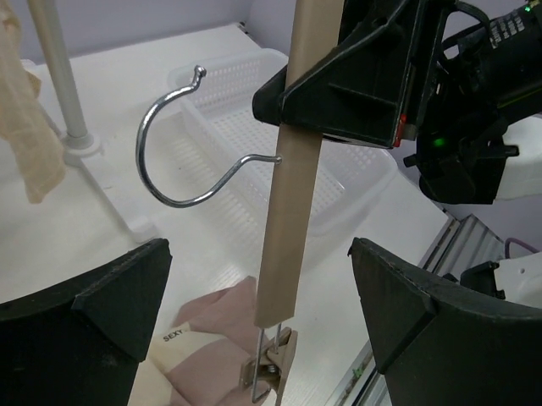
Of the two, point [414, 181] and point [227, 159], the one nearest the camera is point [227, 159].
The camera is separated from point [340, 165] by 0.636 m.
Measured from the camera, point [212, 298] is 0.444 m away.
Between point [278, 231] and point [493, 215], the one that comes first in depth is point [278, 231].
